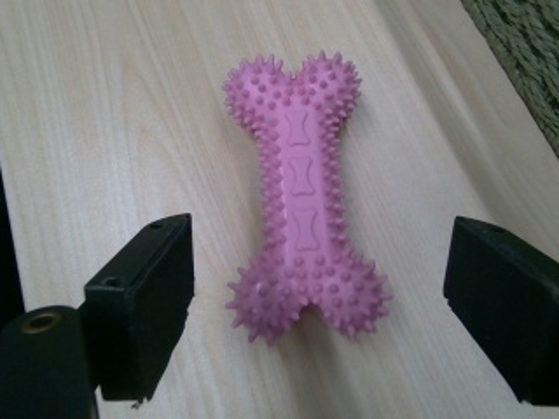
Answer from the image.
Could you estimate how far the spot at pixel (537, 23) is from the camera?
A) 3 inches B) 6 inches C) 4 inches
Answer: B)
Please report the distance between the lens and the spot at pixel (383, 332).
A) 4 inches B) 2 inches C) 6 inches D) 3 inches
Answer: C)
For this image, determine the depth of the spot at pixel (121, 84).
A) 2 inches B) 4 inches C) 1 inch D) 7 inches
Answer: D)
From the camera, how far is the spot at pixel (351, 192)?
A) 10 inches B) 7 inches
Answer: B)
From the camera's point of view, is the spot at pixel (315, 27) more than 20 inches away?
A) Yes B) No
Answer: B)
